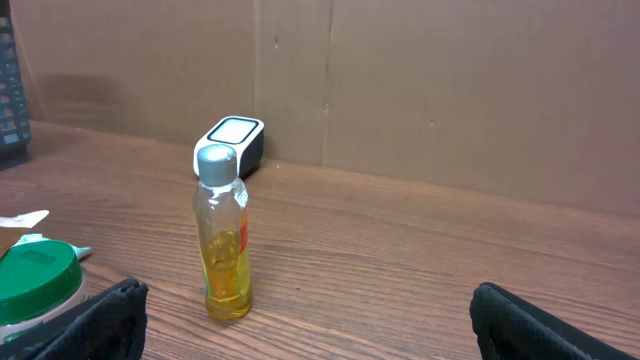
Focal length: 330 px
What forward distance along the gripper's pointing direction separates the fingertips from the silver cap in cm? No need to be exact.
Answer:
17 centimeters
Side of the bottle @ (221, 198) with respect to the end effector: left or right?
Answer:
left
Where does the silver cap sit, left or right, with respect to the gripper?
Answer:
left
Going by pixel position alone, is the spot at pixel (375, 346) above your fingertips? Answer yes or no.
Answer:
no
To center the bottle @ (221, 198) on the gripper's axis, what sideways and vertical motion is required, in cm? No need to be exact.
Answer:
left by 8 centimeters; down by 5 centimeters
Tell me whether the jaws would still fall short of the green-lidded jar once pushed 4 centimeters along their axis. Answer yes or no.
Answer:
yes
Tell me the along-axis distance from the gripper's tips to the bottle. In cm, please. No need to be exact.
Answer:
16 centimeters
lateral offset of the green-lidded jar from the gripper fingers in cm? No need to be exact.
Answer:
left by 20 centimeters
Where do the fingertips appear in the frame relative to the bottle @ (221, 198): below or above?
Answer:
below
